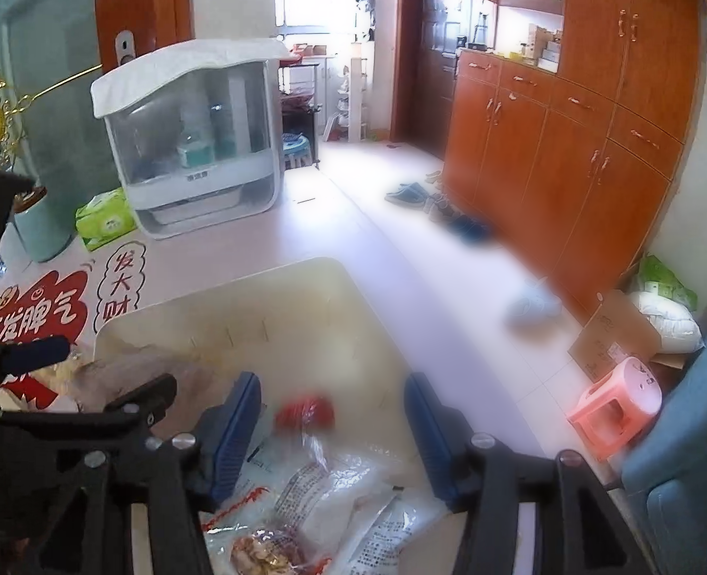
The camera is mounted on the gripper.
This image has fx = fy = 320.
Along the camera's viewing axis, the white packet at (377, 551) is 14 cm out.
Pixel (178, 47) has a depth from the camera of 29 cm.
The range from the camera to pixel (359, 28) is 223 cm.
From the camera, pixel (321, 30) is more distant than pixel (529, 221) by 78 cm.
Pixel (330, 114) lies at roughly 273 cm from the camera.
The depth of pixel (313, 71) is 236 cm.
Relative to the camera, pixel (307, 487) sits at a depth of 17 cm.
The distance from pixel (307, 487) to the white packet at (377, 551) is 6 cm.
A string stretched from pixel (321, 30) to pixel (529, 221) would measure 246 cm.
